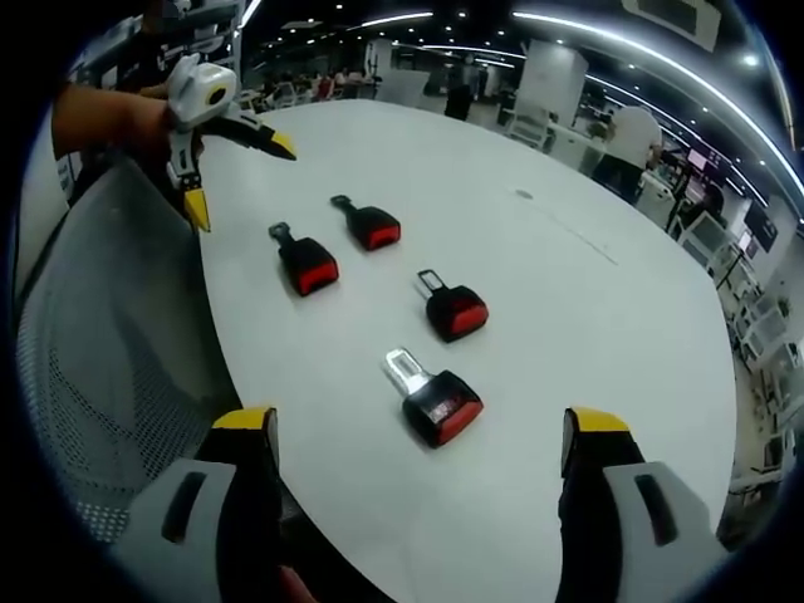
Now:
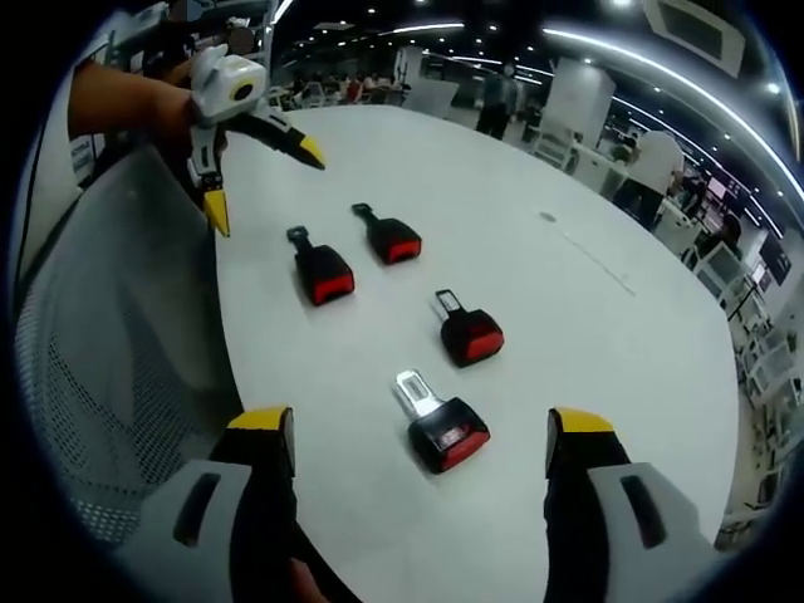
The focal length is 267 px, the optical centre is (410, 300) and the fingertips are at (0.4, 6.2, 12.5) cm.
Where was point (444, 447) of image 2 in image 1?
[439, 419]
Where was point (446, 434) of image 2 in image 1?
[439, 406]
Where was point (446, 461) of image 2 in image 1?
[442, 433]
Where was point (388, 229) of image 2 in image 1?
[367, 217]
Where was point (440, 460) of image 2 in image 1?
[436, 433]
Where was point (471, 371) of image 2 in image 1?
[458, 345]
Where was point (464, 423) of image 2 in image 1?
[455, 395]
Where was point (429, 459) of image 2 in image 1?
[425, 432]
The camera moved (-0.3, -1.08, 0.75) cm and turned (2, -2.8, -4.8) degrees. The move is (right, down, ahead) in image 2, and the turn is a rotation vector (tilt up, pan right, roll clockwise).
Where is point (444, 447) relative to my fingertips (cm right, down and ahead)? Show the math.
Same point in image 1: (439, 419)
Lens distortion: too large to triangulate
Depth by eye ≈ 17.1 cm
Right of the camera ≈ 2.5 cm
Down from the camera ≈ 10.7 cm
From the fingertips = (right, down, depth) - fingertips = (2.5, 10.7, 17.1) - (0.4, 6.2, 12.5) = (2.1, 4.5, 4.6) cm
Would closing now pinch that exact spot? no
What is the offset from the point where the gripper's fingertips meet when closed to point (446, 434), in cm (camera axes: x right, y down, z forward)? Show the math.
Same point in image 1: (439, 406)
Lens distortion: too large to triangulate
Depth by eye ≈ 18.0 cm
Right of the camera ≈ 2.7 cm
Down from the camera ≈ 10.0 cm
From the fingertips = (right, down, depth) - fingertips = (2.7, 10.0, 18.0) - (0.4, 6.2, 12.5) = (2.3, 3.8, 5.5) cm
Would closing now pinch that exact spot? no
